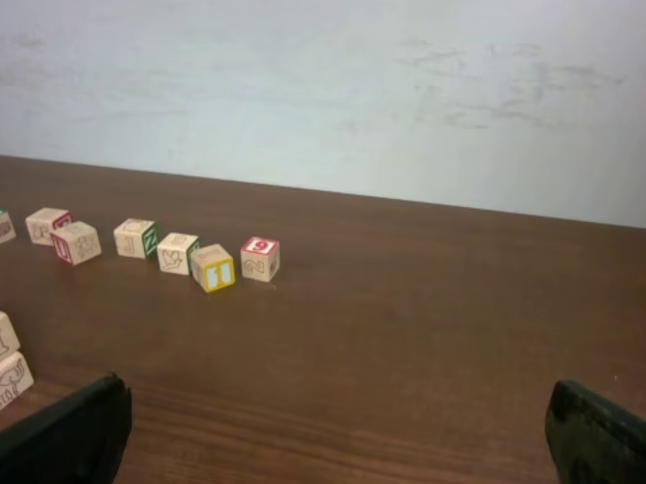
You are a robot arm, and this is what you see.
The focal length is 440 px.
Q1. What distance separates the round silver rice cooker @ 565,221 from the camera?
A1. I can't spot any round silver rice cooker.

